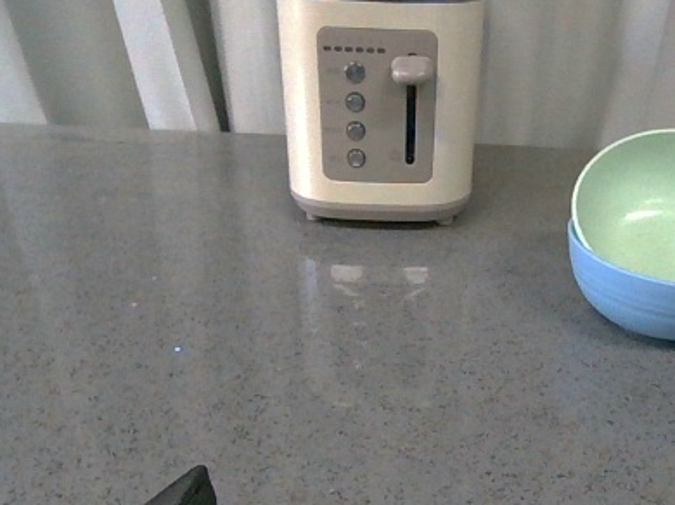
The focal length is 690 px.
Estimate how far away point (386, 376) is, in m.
0.391
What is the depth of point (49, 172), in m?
0.663
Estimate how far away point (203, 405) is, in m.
0.363
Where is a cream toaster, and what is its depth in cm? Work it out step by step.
Position in the image: (381, 35)
Opposite edges: (283, 86), (477, 92)
Size in the image = sqrt((477 - 283)^2 + (92 - 86)^2) = 194 px
Actual size ≈ 14.3 cm
Depth = focal length * actual size / size in the image = 690 * 14.3 / 194 = 50.9 cm
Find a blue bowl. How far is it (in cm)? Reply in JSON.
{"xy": [665, 310], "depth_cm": 39.0}
